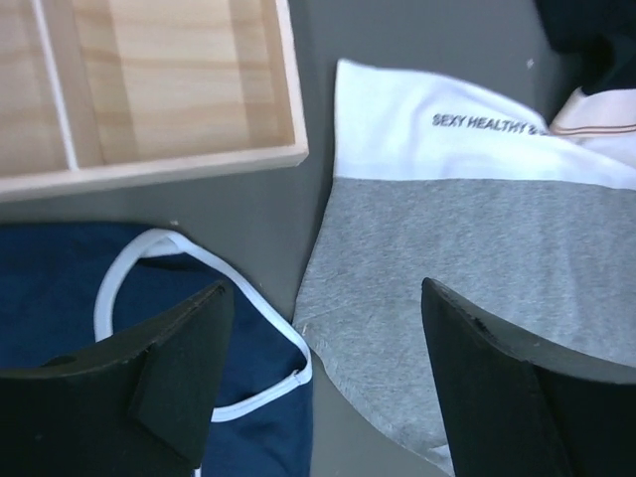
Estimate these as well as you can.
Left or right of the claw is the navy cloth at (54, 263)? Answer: left
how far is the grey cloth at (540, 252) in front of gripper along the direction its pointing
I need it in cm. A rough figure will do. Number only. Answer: 10
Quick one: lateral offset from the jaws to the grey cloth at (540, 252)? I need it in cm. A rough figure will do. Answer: 17 to the right
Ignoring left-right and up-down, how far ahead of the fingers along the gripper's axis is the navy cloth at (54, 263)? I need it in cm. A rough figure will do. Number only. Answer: 5
